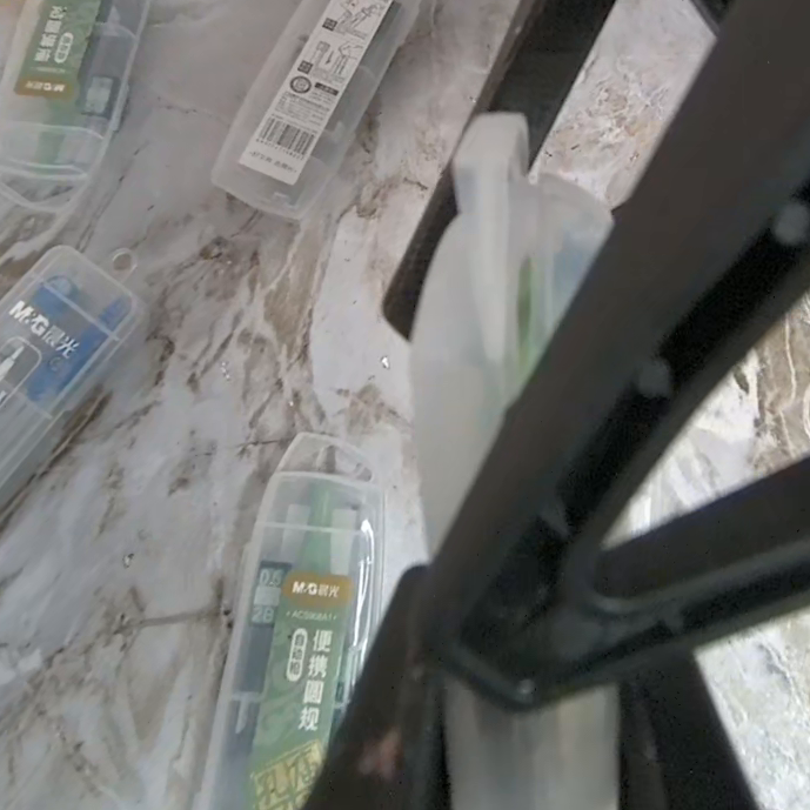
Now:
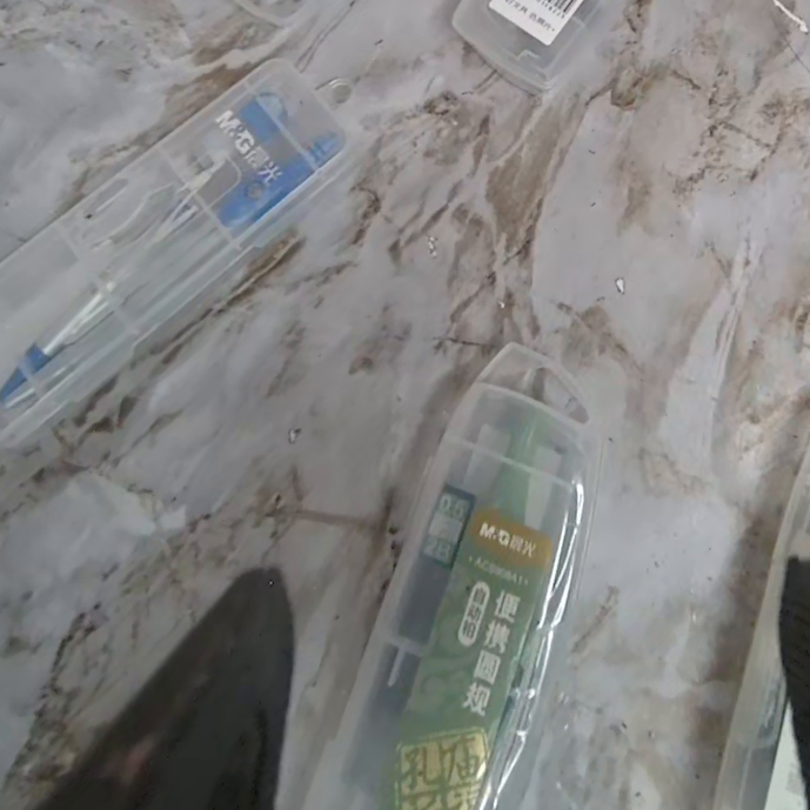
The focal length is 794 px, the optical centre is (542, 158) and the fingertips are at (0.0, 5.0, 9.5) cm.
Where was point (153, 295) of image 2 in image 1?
out of view
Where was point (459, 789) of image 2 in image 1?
[304, 791]
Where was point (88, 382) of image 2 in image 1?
out of view
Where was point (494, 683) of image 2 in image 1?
[320, 703]
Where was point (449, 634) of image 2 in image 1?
[279, 676]
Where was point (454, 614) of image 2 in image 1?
[281, 660]
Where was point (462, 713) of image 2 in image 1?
[299, 733]
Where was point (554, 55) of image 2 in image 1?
[299, 192]
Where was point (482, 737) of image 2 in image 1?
[317, 746]
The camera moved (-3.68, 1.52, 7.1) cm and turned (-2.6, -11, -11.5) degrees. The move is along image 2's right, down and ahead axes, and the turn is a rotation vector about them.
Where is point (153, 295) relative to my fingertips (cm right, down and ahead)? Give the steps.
Same point in image 1: out of view, so can't triangulate
Estimated depth ≈ 22.4 cm
Right of the camera ≈ -11.0 cm
Down from the camera ≈ 3.6 cm
From the fingertips = (right, down, depth) - fingertips = (-11.0, 3.6, 22.4) - (0.0, 5.0, 9.5) = (-11.0, -1.4, 12.9) cm
Between the fingers? no
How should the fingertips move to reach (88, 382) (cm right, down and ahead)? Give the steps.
Same point in image 1: out of view, so can't triangulate
Estimated depth ≈ 21.6 cm
Right of the camera ≈ -12.4 cm
Down from the camera ≈ 5.7 cm
From the fingertips = (right, down, depth) - fingertips = (-12.4, 5.7, 21.6) - (0.0, 5.0, 9.5) = (-12.4, 0.7, 12.1) cm
Between the fingers? no
